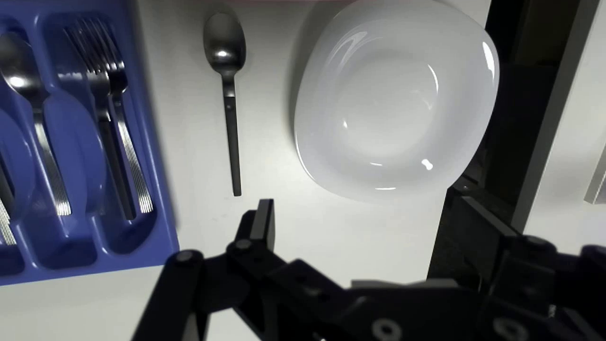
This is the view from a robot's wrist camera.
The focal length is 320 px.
Prompt: Camera-to-surface at (94,303) range?
(a) 7.5 inches
(b) 15.9 inches
(c) 3.5 inches
(d) 1.7 inches
Response: b

Prompt: Find the depth of the black-handled spoon seen at (230,106).
(a) 25.2 inches
(b) 13.3 inches
Response: b

Prompt: If you measured straight from the black-handled spoon seen at (230,106) to the blue cutlery tray seen at (77,137) with a ruler, what would you get?
(a) 6.1 inches
(b) 1.9 inches
(c) 3.4 inches
Response: a

